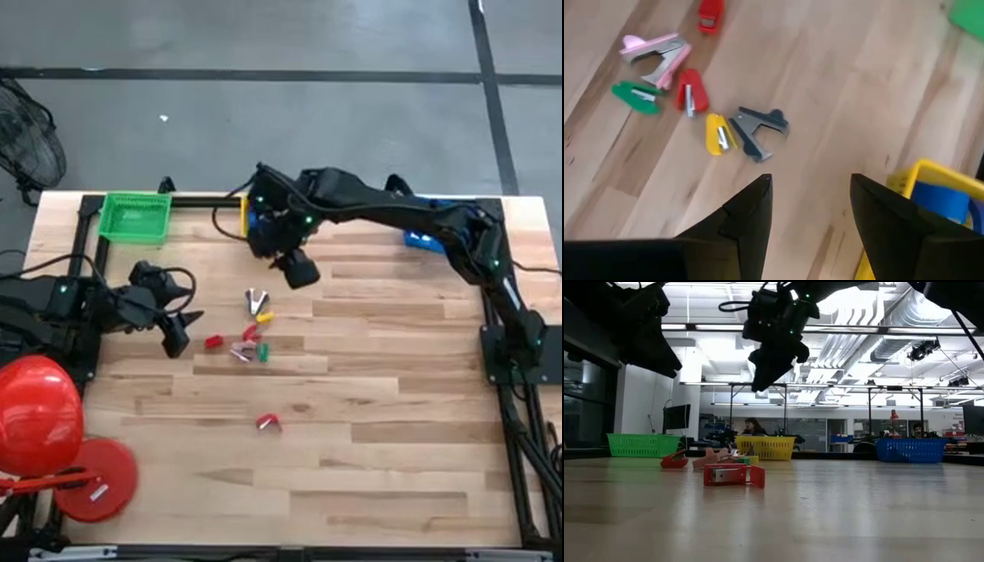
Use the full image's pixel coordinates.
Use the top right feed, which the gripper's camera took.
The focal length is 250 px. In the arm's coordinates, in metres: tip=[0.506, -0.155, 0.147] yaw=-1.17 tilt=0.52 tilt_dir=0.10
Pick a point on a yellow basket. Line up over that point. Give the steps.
Yellow basket: pixel (958, 180)
Spot straight below the gripper: (777, 178)
Gap right in the image ≈ 0.153 m
Gap up in the image ≈ -0.001 m
Image right, in the arm's axes = (cos(yaw), sin(yaw)) = (cos(-1.17), sin(-1.17)) = (0.390, -0.921)
Image up, in the arm's axes = (-sin(yaw), cos(yaw)) = (0.921, 0.390)
Move = gap right · image right + gap up · image up = 0.153 · (0.390, -0.921) + (-0.001) · (0.921, 0.390) = (0.059, -0.141) m
New position = tip + move = (0.506, -0.155) + (0.059, -0.141) = (0.565, -0.296) m
Distance to move = √(0.059² + (-0.141)²) = 0.153 m
Lined up before moving (within 0.02 m)? 0.153 ≥ 0.02, so no
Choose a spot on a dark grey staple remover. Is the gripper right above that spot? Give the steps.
Dark grey staple remover: pixel (748, 123)
Spot straight below the gripper: (777, 178)
Gap right in the image ≈ -0.030 m
Gap up in the image ≈ 0.051 m
Image right, in the arm's axes = (cos(yaw), sin(yaw)) = (cos(-1.17), sin(-1.17)) = (0.390, -0.921)
Image up, in the arm's axes = (-sin(yaw), cos(yaw)) = (0.921, 0.390)
Move = gap right · image right + gap up · image up = -0.030 · (0.390, -0.921) + 0.051 · (0.921, 0.390) = (0.035, 0.048) m
New position = tip + move = (0.506, -0.155) + (0.035, 0.048) = (0.541, -0.107) m
Distance to move = √(0.035² + 0.048²) = 0.059 m
Lined up (within 0.02 m)? 0.059 ≥ 0.02, so no
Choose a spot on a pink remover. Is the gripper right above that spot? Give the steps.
Pink remover: pixel (654, 50)
Spot straight below the gripper: (777, 178)
Gap right in the image ≈ -0.117 m
Gap up in the image ≈ 0.116 m
Image right, in the arm's axes = (cos(yaw), sin(yaw)) = (cos(-1.17), sin(-1.17)) = (0.390, -0.921)
Image up, in the arm's axes = (-sin(yaw), cos(yaw)) = (0.921, 0.390)
Move = gap right · image right + gap up · image up = -0.117 · (0.390, -0.921) + 0.116 · (0.921, 0.390) = (0.061, 0.153) m
New position = tip + move = (0.506, -0.155) + (0.061, 0.153) = (0.567, -0.002) m
Distance to move = √(0.061² + 0.153²) = 0.165 m
Lined up (within 0.02 m)? 0.165 ≥ 0.02, so no
